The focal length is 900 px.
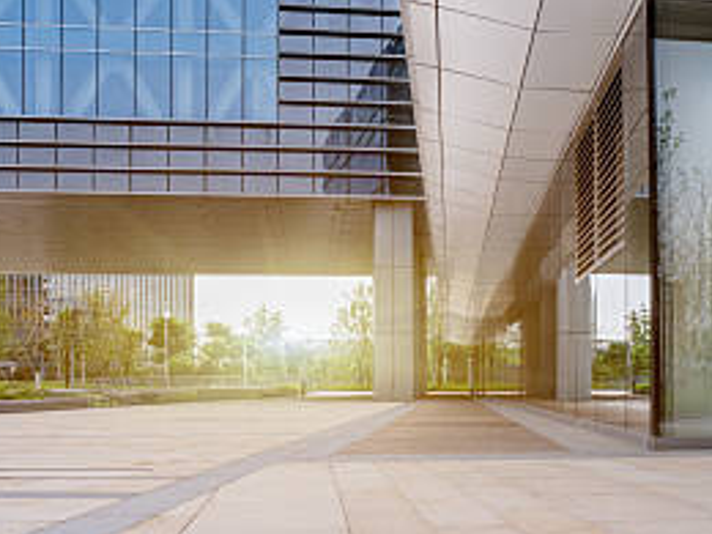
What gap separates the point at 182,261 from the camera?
49893 millimetres

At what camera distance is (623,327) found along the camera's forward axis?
14.9 metres

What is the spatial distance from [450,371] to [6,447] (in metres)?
51.1

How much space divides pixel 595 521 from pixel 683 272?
6518 mm

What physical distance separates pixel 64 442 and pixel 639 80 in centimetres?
1039

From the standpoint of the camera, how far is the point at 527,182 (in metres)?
22.1

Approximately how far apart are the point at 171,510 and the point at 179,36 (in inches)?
1146

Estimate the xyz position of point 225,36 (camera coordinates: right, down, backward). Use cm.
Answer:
(-437, -794, -3408)

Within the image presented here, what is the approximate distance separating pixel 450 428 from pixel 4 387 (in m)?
16.7

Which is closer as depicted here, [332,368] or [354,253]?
[354,253]

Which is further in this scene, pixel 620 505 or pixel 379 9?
pixel 379 9

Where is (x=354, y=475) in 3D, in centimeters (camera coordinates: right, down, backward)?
(-1, 214, -919)

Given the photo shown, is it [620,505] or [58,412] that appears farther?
[58,412]

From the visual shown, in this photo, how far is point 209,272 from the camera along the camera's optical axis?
5260 cm

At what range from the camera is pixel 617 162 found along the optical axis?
1430 centimetres

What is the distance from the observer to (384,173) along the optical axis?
32.6m

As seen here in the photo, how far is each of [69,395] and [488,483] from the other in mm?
25275

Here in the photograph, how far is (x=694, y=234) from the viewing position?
11.7m

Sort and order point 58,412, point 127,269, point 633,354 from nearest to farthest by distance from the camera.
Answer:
point 633,354, point 58,412, point 127,269

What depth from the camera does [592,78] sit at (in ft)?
50.0

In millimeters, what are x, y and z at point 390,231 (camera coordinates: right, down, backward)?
(1313, -1216, -32878)

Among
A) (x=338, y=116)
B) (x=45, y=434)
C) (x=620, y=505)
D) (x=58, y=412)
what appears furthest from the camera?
(x=338, y=116)

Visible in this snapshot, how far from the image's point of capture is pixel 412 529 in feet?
19.3
